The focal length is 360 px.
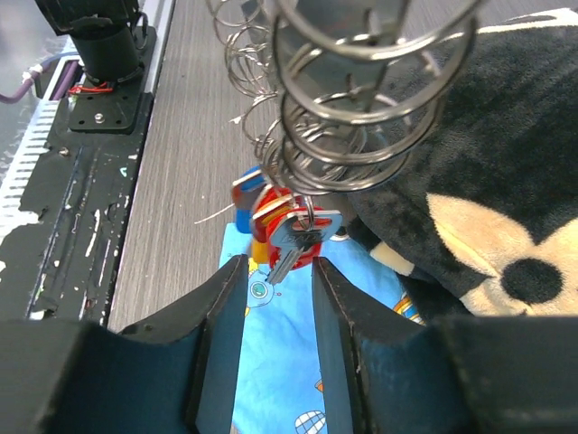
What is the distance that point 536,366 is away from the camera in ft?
0.105

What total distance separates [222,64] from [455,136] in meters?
0.351

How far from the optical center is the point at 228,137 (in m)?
0.398

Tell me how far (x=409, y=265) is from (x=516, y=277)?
8.1 cm

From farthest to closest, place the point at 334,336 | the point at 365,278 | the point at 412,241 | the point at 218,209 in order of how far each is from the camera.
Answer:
the point at 218,209, the point at 365,278, the point at 412,241, the point at 334,336

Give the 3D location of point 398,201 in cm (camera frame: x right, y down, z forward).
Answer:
(7.9, -1.4, 24.4)

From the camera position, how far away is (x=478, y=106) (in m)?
0.207

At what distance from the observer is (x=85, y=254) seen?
316mm

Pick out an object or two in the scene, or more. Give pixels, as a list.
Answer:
- keyring [307, 231]

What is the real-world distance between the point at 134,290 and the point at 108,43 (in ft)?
0.884

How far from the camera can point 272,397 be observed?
24.3 centimetres

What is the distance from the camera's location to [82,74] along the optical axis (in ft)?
1.454

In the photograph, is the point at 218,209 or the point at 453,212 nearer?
the point at 453,212

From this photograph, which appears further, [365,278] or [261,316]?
[365,278]

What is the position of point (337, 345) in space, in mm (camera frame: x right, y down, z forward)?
(11, 26, 73)

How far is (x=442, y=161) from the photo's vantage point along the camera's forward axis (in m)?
0.220

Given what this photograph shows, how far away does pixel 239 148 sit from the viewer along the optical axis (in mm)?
391

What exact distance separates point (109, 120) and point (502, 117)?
0.377 m
